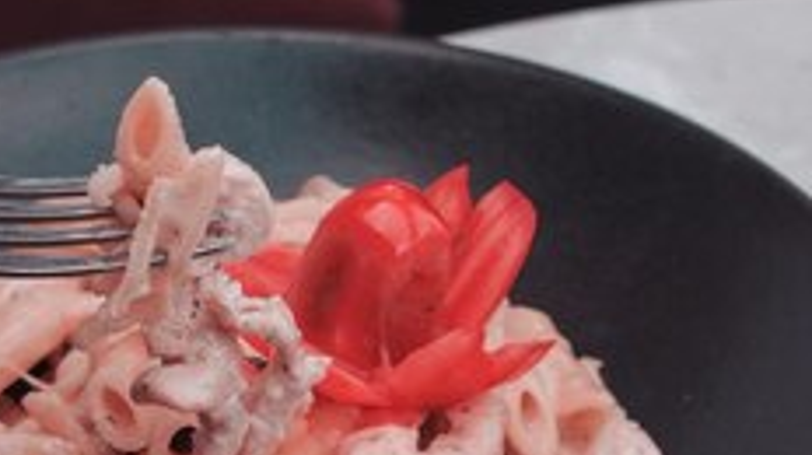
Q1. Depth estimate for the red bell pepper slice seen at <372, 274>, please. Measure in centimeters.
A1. 112.3 cm

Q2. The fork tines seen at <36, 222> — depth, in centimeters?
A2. 114.8 cm

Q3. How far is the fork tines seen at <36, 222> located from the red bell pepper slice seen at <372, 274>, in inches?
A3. 2.8 in

